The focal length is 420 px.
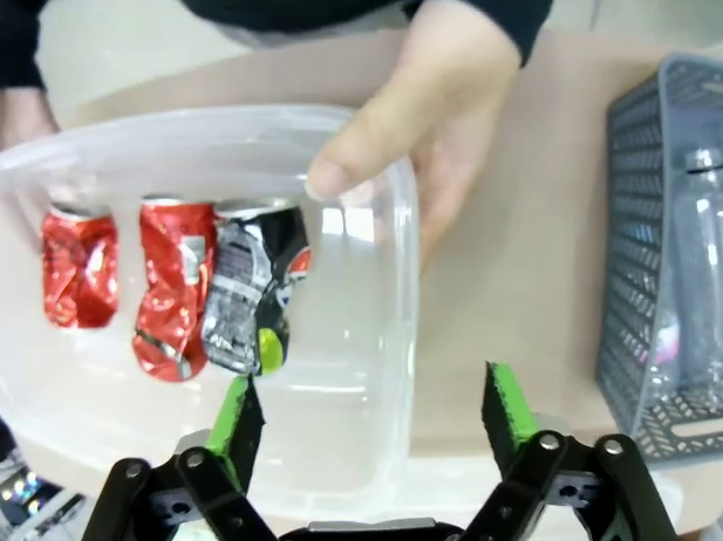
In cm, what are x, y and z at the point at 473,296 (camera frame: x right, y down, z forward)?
(10.2, 2.3, 37.7)

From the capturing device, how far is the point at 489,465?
16.04 inches

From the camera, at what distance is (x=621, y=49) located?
0.995 feet

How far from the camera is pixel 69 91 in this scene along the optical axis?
138.7 centimetres

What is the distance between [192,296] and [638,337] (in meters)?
0.313

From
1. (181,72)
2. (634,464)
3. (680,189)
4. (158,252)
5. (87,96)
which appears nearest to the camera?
(634,464)

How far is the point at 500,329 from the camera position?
378 mm

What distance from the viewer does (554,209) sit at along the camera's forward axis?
348 millimetres

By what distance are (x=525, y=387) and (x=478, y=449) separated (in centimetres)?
8.4

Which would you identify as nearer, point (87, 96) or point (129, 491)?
point (129, 491)

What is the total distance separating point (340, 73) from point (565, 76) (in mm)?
201

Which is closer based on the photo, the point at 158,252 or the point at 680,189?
the point at 158,252

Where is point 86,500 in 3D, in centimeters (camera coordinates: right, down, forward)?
(-145.4, 120.2, 167.5)

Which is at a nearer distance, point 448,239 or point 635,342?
point 635,342

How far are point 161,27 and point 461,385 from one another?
157.6 cm

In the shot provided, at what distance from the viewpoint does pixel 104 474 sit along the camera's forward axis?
52.6 centimetres

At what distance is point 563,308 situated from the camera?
1.195 feet

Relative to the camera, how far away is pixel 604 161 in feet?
1.084

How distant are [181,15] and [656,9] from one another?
166.7 cm

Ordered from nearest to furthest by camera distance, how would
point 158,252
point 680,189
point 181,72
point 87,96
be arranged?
point 158,252 < point 680,189 < point 181,72 < point 87,96

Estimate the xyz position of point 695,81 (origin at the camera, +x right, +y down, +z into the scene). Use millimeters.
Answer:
(251, -145, 226)

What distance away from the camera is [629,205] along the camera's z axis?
28.9 cm

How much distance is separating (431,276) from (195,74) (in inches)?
12.12
